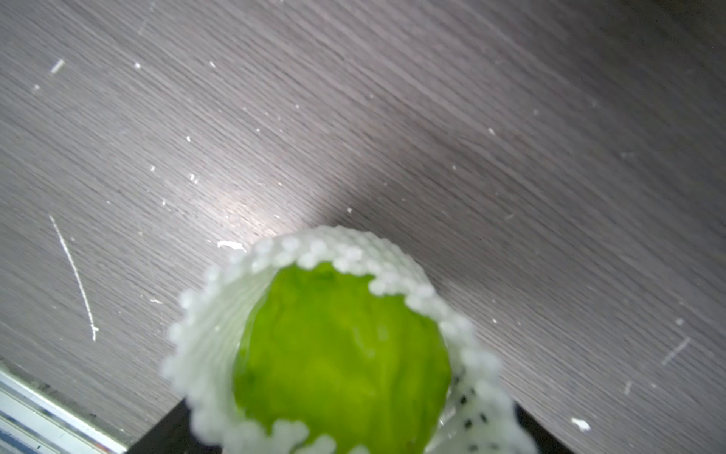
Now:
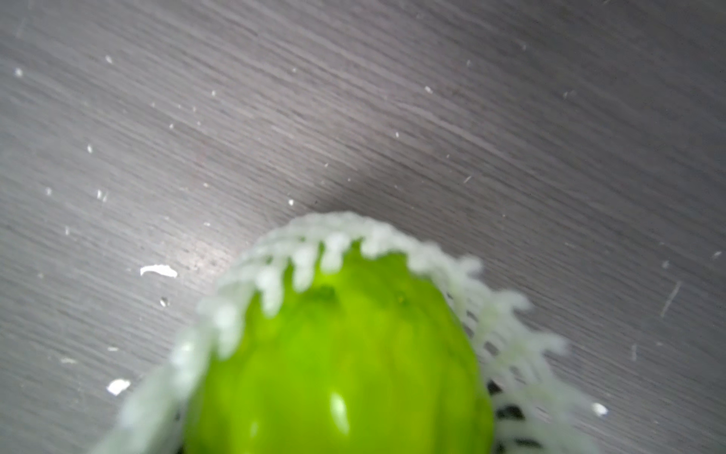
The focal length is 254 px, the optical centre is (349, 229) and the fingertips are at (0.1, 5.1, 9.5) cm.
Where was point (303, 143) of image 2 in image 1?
[368, 162]
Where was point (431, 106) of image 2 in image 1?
[491, 146]
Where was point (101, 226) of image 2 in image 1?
[191, 203]
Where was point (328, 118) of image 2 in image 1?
[394, 144]
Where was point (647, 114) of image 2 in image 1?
[701, 186]
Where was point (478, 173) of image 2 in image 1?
[521, 213]
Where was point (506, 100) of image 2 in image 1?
[564, 152]
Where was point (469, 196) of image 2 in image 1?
[508, 231]
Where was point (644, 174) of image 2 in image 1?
[682, 240]
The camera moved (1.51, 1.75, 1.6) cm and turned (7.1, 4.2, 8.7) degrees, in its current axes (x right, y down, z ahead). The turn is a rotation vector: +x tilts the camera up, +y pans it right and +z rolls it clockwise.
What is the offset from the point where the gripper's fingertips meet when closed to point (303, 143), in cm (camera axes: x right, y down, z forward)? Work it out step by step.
Match in image 1: (368, 162)
Lens distortion: small
With the camera's turn undone = (368, 162) rotated by (-7.1, -4.2, -8.7) degrees = (341, 194)
Disparity in y = 194 - 143 = 51 px
Pixels from centre = 194 - 229 = -35 px
Depth = (focal length * move down - pixels from centre * move ahead) / disparity = (254 * 1.75 - (-35) * 1.6) / 51 = (444.5 - (-56)) / 51 = 500.5 / 51 = 9.8 cm
Right of the camera ~ -1.8 cm
Down from the camera ~ -3.1 cm
From the fingertips = (right, down, depth) - fingertips = (-1.8, -3.1, 9.8) - (0.1, 5.1, 9.5) = (-1.9, -8.2, 0.3) cm
If I closed now, would that point be between the fingertips? no
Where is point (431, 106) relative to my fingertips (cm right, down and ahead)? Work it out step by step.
Match in image 1: (491, 146)
Lens distortion: small
With the camera's turn undone = (491, 146) rotated by (-7.1, -4.2, -8.7) degrees = (452, 164)
Disparity in y = 164 - 106 = 58 px
Pixels from centre = 164 - 229 = -65 px
Depth = (focal length * move down - pixels from centre * move ahead) / disparity = (254 * 1.75 - (-65) * 1.6) / 58 = (444.5 - (-104)) / 58 = 548.5 / 58 = 9.5 cm
Right of the camera ~ 3.0 cm
Down from the camera ~ -4.3 cm
From the fingertips = (right, down, depth) - fingertips = (3.0, -4.3, 9.5) - (0.1, 5.1, 9.5) = (2.9, -9.4, 0.0) cm
If I closed now, would that point be between the fingertips? no
